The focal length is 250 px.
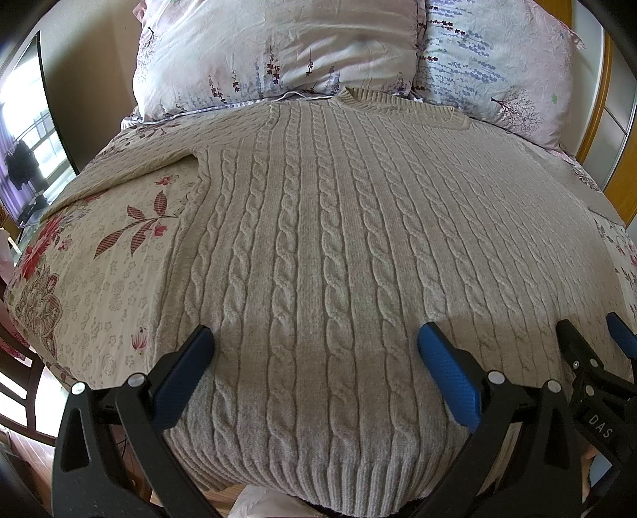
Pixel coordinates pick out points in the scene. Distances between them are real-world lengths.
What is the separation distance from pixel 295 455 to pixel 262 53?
43.3 centimetres

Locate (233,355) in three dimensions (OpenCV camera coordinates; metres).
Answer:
(-0.037, 0.042, 0.099)

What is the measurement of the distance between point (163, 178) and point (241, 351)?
0.669ft

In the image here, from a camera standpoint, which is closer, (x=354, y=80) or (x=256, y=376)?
(x=256, y=376)

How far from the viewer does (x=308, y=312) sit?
112 millimetres

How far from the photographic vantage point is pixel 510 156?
24.0cm

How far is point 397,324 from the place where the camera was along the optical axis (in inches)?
4.21

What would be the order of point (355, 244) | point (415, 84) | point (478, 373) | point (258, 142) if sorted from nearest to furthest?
1. point (478, 373)
2. point (355, 244)
3. point (258, 142)
4. point (415, 84)

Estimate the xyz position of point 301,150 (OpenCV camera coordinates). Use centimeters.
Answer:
(-1.5, -10.2, 21.0)

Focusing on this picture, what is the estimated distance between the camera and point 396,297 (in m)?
0.116

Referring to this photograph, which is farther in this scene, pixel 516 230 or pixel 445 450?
pixel 516 230

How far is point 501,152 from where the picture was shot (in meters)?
0.245

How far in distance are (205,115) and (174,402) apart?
0.417 meters

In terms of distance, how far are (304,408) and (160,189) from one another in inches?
8.63

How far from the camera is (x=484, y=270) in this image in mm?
123

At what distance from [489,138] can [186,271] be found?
0.416 metres

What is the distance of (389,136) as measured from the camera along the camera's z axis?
9.19 inches

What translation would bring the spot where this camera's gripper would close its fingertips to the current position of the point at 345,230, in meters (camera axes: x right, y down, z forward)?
(0.017, -0.052, 0.012)

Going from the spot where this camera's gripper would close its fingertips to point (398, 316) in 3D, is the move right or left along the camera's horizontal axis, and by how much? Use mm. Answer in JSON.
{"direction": "right", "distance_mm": 39}

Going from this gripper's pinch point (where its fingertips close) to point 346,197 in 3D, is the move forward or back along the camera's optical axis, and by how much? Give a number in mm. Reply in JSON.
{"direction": "forward", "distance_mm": 31}

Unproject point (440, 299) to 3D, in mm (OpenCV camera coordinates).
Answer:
(64, 20, 114)

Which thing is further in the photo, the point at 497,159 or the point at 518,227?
the point at 497,159

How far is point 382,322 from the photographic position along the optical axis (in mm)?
108

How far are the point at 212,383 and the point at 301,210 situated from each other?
0.368 feet

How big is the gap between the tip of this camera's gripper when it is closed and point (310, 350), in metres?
0.030

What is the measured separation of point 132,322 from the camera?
113mm

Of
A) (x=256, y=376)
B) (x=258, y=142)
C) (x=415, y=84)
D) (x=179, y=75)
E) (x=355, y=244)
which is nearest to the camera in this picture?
(x=256, y=376)
